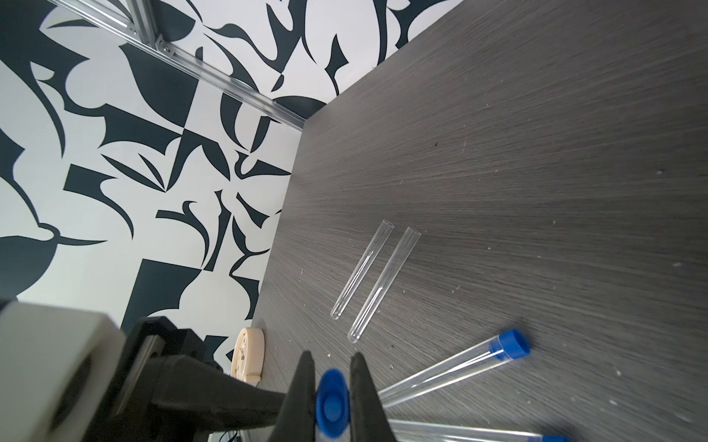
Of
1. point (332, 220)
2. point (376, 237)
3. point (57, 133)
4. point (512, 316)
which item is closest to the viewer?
point (512, 316)

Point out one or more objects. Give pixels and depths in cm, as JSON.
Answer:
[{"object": "tabletop", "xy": [537, 153], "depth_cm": 18.9}]

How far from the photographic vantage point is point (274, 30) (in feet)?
1.552

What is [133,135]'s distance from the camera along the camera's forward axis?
56.3 cm

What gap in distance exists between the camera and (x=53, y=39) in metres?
0.493

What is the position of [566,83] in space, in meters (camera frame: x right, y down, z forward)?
(0.167, -0.096, 0.183)

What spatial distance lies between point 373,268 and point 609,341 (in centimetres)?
20.8

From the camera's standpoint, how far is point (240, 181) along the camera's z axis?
27.00 inches

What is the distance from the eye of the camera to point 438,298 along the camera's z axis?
228 mm

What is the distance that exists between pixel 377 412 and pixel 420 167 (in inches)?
10.36

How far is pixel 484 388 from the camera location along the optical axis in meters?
0.177

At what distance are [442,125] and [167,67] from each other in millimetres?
659

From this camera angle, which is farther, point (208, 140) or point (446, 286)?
point (208, 140)

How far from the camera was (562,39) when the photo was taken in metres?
0.195

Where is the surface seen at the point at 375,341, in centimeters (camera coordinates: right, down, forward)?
(3.7, 12.5, 28.0)

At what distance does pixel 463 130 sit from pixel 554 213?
11.7cm

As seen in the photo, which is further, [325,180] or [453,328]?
[325,180]

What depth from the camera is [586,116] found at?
0.553ft
